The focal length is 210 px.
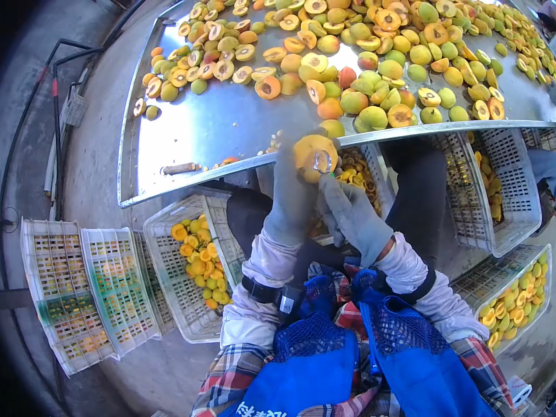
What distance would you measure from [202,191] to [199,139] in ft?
1.562

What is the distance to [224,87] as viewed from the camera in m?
0.534

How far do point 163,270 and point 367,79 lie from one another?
36.52 inches

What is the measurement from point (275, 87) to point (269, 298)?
45.7 cm

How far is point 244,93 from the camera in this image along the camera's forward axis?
1.692 ft

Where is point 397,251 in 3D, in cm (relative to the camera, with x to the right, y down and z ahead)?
(15.8, 5.9, 24.9)

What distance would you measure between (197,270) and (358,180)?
2.384 ft

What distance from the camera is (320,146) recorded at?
0.270m

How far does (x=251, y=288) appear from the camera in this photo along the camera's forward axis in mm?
322

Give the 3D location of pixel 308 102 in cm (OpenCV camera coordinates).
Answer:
(6.9, -25.5, 46.4)

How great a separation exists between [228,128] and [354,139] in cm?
31.8

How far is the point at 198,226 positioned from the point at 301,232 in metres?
0.710

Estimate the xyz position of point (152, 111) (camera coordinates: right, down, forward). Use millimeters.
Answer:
(-449, -329, 592)

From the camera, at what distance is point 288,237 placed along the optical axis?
0.981 feet

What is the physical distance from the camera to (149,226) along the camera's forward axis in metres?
0.757

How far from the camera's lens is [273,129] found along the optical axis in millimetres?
489

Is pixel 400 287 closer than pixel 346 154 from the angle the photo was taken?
Yes

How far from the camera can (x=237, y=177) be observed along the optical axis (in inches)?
37.98

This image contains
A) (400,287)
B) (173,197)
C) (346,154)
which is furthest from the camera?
(173,197)

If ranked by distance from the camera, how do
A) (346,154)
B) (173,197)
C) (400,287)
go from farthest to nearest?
(173,197), (346,154), (400,287)

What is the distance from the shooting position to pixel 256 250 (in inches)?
12.35

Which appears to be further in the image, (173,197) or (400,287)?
(173,197)
